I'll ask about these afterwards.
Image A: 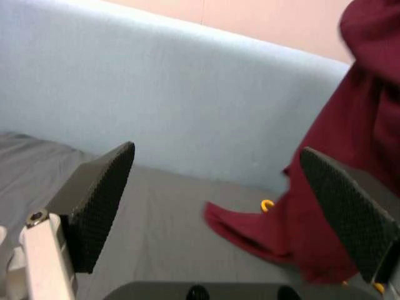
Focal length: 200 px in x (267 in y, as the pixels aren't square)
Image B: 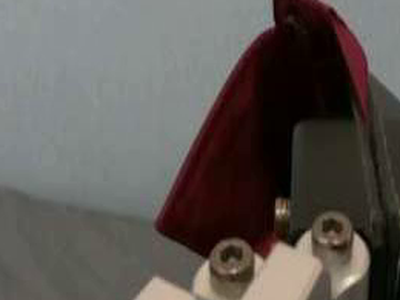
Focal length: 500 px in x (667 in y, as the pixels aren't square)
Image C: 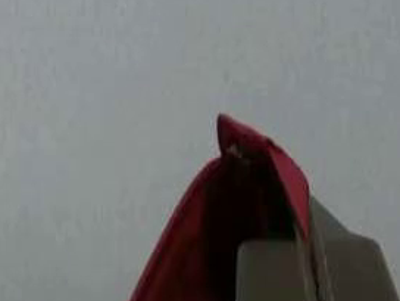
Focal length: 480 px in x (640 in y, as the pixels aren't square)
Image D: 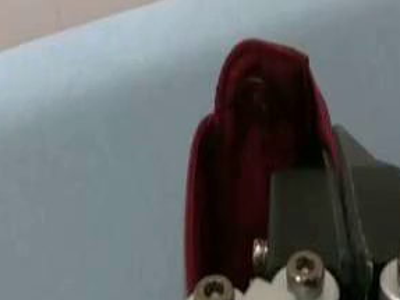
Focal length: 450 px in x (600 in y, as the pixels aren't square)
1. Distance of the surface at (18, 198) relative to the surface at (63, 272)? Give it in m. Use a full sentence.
As the crow flies, the surface at (63, 272) to the surface at (18, 198) is 0.077m.
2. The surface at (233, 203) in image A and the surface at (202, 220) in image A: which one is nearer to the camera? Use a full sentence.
Of the surface at (202, 220) in image A and the surface at (233, 203) in image A, the one nearer the lens is the surface at (202, 220) in image A.
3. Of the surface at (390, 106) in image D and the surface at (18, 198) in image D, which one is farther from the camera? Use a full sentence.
Of the surface at (18, 198) in image D and the surface at (390, 106) in image D, the one sitting further away is the surface at (390, 106) in image D.
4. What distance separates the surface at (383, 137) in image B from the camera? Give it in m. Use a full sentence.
The z-distance from the camera to the surface at (383, 137) in image B is 0.109m.
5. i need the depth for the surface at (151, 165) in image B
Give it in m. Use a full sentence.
The surface at (151, 165) in image B lies at roughly 0.483m from the camera.
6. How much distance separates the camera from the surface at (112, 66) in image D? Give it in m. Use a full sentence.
The camera is separated from the surface at (112, 66) in image D by 0.498m.
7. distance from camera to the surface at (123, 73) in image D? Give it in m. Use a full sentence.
Looking through the camera, the surface at (123, 73) in image D is about 0.498m away.
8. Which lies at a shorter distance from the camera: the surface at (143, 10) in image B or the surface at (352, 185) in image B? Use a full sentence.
Comparing the surface at (143, 10) in image B and the surface at (352, 185) in image B, the smaller distance from the camera belongs to the surface at (352, 185) in image B.
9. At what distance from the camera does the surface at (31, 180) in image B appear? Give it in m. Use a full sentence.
Measured from the camera, the surface at (31, 180) in image B is 0.503m away.
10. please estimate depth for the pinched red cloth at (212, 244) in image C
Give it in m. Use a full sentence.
The range from the camera to the pinched red cloth at (212, 244) in image C is 0.160m.
